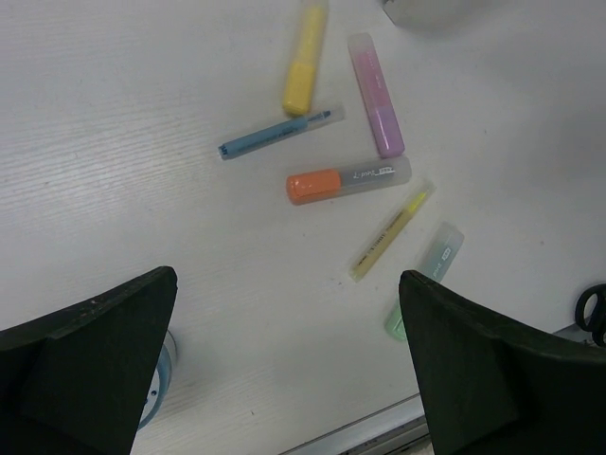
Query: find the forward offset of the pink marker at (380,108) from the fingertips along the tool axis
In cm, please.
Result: 21.9
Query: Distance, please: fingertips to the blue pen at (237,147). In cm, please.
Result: 18.8
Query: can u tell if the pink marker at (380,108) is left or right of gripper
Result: right
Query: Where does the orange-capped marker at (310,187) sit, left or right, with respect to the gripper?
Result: right
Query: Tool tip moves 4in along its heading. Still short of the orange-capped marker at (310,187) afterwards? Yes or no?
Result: yes
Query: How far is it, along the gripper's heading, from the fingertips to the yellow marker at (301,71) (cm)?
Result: 22.9
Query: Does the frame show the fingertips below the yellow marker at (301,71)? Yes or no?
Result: yes
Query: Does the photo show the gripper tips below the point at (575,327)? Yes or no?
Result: no
